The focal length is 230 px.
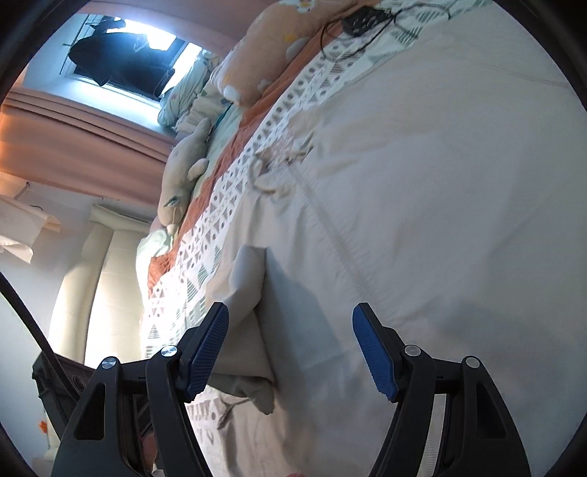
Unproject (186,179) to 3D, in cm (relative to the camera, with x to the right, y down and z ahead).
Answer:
(-46.1, -30.6, 91.9)

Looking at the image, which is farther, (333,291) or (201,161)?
(201,161)

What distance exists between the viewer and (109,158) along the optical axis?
3.220ft

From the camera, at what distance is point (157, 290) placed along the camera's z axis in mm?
828

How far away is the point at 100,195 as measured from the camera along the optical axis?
106.4 cm

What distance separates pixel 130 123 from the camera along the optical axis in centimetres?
95.0

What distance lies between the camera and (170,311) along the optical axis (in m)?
0.66

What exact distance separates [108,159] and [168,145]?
0.40 meters

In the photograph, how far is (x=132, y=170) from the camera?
3.608ft

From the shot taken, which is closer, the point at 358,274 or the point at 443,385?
the point at 443,385

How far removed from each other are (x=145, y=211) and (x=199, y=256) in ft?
3.28

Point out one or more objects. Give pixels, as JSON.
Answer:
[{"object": "jacket", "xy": [421, 219]}, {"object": "folded sleeve", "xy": [249, 330]}]

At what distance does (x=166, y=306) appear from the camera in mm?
698

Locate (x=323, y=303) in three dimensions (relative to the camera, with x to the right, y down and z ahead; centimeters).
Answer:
(3.2, 5.5, 23.0)

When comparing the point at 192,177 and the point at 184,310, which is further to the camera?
the point at 192,177

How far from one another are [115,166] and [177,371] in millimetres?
1490

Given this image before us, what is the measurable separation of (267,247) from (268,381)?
182mm

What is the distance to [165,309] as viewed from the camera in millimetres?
697
